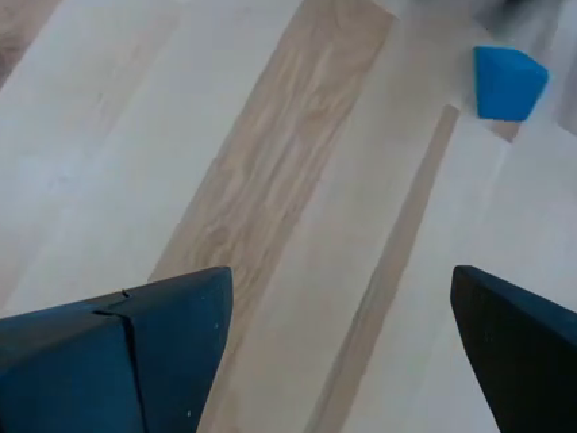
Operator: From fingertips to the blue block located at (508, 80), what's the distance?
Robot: The separation between the fingertips and the blue block located at (508, 80) measures 0.192 m.
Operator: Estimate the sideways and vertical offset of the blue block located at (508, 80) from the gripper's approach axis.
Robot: The alignment correction needed for the blue block located at (508, 80) in gripper coordinates is 0.104 m to the right and 0.041 m up.
